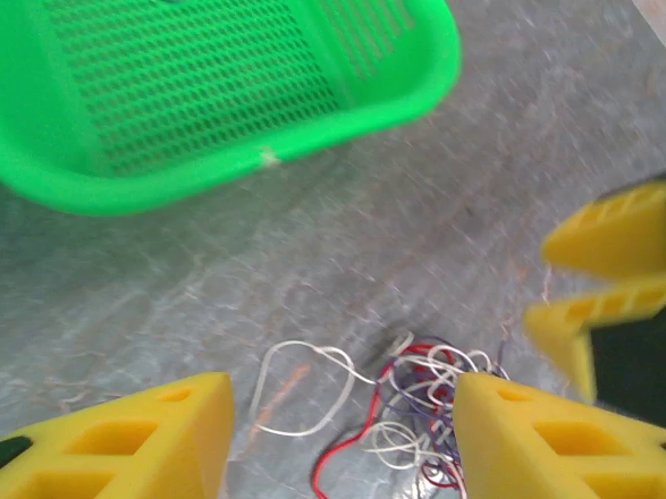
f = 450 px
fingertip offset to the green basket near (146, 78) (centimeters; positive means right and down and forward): [-14, -3, +25]
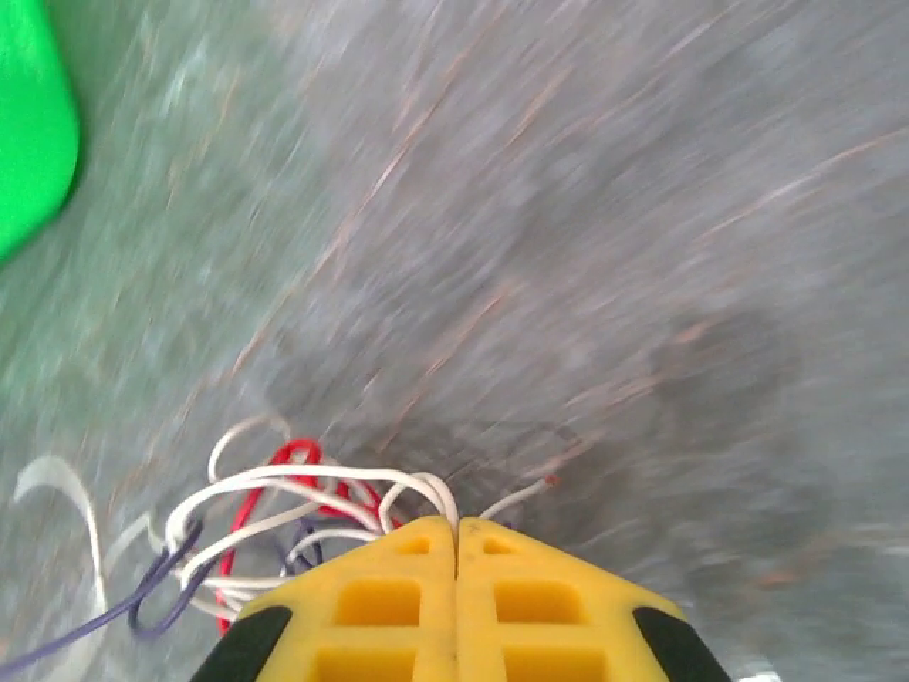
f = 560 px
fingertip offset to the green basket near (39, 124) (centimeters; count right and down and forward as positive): [-14, -6, +13]
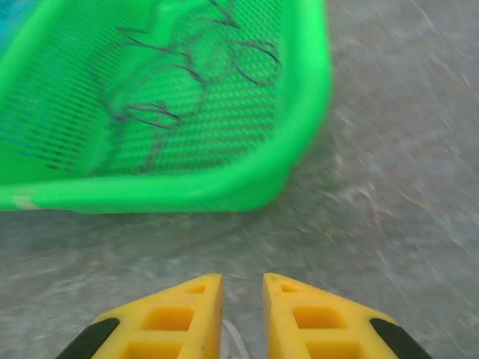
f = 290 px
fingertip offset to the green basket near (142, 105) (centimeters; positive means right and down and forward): [-11, -1, +24]
